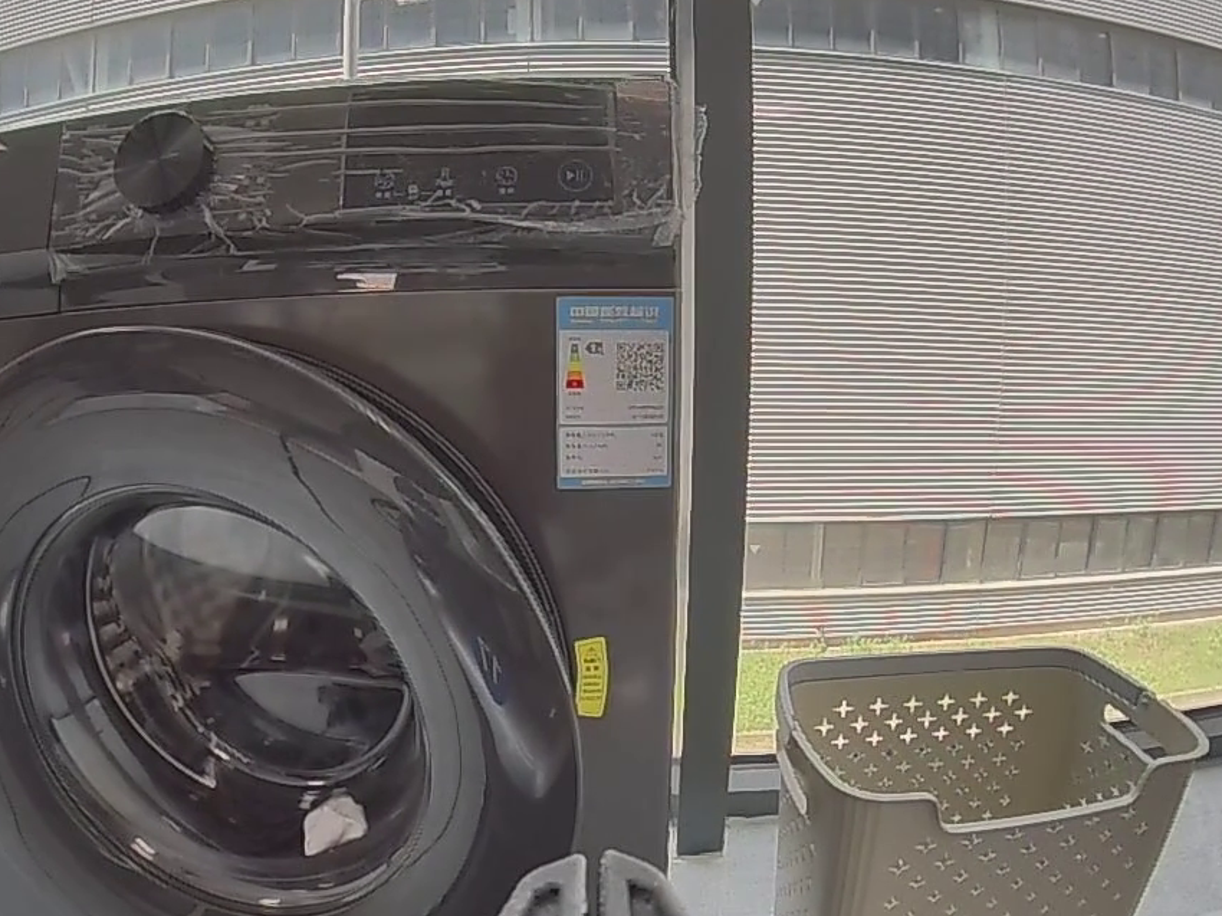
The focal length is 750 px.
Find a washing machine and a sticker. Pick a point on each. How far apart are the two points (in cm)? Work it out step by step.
Washing machine: at (266, 606), depth ≈ 47.5 cm
Sticker: at (611, 361), depth ≈ 41.9 cm
Offset across the image ≈ 27.6 cm
Depth offset = 47.5 − 41.9 = 5.6 cm
Distance = √(offset across the image² + depth offset²) = √(27.6² + 5.6²) = 28.2 cm
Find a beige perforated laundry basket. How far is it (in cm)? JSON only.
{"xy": [928, 775], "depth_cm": 76.7}
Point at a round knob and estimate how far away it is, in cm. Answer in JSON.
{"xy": [170, 154], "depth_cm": 36.9}
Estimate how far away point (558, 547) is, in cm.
43.8
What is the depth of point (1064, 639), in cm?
102.5
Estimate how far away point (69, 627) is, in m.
0.45
